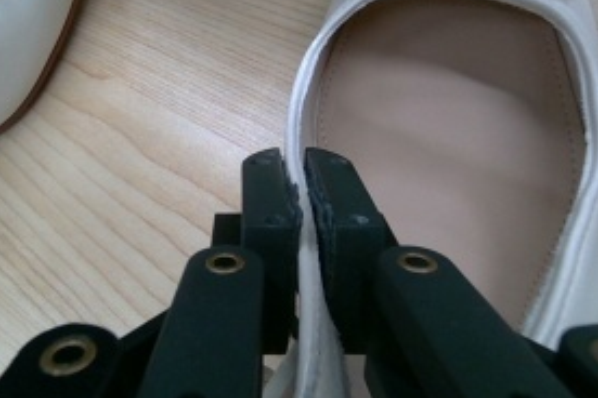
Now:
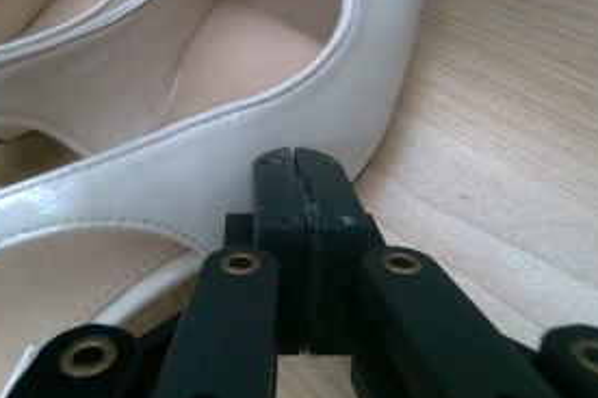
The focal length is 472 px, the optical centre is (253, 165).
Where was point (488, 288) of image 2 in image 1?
hidden
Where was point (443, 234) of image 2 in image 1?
hidden
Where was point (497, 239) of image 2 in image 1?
hidden
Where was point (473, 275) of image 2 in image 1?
hidden
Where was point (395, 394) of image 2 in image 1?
on the gripper
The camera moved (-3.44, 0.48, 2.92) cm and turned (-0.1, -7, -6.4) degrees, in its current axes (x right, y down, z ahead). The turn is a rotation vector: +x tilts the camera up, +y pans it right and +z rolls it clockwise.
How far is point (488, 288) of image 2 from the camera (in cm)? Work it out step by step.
In image 1: hidden, so can't triangulate
Estimated depth ≈ 11.2 cm
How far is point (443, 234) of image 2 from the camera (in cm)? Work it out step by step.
In image 1: hidden, so can't triangulate
Estimated depth ≈ 12.0 cm
